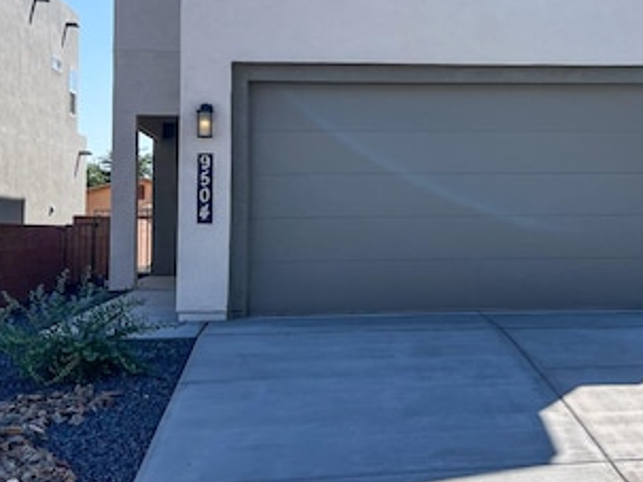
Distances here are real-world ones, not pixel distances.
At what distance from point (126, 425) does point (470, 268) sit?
15.4 feet

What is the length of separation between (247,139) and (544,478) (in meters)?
5.68

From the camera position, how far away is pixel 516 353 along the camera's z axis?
7.78 metres

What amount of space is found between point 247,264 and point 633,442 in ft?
17.0

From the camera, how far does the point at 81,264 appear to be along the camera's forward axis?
1508cm

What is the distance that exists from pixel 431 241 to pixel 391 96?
1.64 metres

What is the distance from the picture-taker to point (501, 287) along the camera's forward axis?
995 cm

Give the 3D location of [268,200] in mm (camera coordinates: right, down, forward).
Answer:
(-553, -445, 9905)

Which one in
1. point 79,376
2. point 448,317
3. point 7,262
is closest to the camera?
point 79,376

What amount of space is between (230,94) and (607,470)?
595cm

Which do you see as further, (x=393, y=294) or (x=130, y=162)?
(x=130, y=162)

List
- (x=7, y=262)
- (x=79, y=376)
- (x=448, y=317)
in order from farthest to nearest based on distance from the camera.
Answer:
1. (x=7, y=262)
2. (x=448, y=317)
3. (x=79, y=376)

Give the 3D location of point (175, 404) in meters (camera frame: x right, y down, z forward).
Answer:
(-1.00, 1.12, 6.68)

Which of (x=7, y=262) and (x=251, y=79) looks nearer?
(x=251, y=79)

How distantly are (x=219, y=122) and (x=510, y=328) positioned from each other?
3667 millimetres

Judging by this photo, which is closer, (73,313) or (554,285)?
(73,313)

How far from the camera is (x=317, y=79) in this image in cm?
979

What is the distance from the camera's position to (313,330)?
29.8 feet

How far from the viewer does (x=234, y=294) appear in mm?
9843

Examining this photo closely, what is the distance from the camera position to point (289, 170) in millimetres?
9905

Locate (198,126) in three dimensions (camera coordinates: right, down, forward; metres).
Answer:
(-1.27, -1.21, 9.62)

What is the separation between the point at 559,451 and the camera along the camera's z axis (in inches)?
215

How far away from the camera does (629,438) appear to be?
562cm
